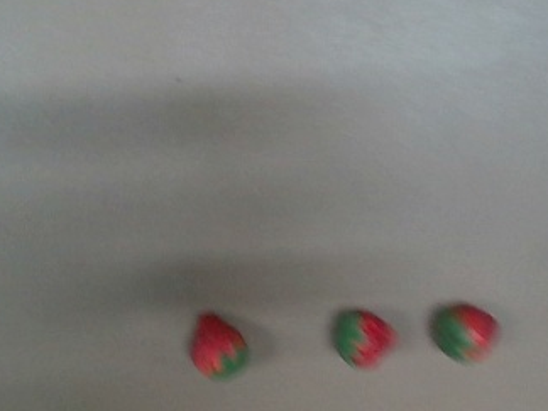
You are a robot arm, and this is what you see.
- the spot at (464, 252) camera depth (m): 0.367
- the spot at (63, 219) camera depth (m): 0.387
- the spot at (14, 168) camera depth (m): 0.383
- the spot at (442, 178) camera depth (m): 0.359
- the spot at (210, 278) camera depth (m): 0.386
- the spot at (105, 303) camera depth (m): 0.396
